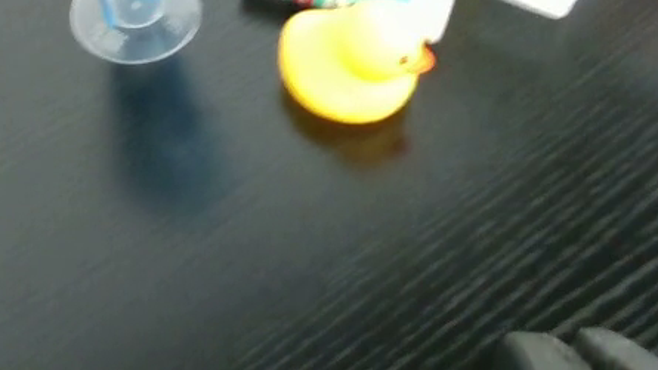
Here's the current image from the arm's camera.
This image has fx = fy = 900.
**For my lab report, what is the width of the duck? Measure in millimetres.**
The duck: about 56 mm.

